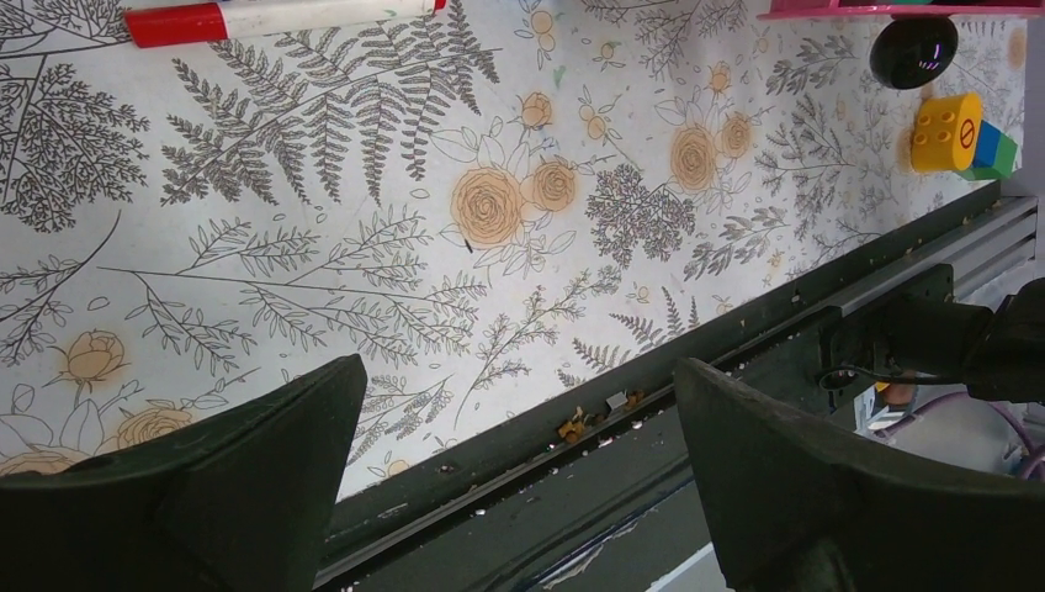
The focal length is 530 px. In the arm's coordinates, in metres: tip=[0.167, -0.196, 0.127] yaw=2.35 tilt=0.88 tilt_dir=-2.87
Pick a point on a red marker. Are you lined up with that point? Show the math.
Red marker: pixel (227, 27)
Where the gripper would land if lowered straight down: (393, 313)
Gap right in the picture ≈ -0.064 m
Gap up in the picture ≈ 0.115 m
Picture right, in the arm's axes = (cos(yaw), sin(yaw)) = (cos(2.35), sin(2.35)) = (-0.703, 0.711)
Picture up, in the arm's axes = (-sin(yaw), cos(yaw)) = (-0.711, -0.703)
Move = gap right × picture right + gap up × picture up = -0.064 × (-0.703, 0.711) + 0.115 × (-0.711, -0.703) = (-0.037, -0.126) m
Goal = tip + move = (0.167, -0.196) + (-0.037, -0.126) = (0.130, -0.322) m
Distance to move = √((-0.037)² + (-0.126)²) = 0.131 m
Lined up (within 0.02 m)? 0.131 ≥ 0.02, so no
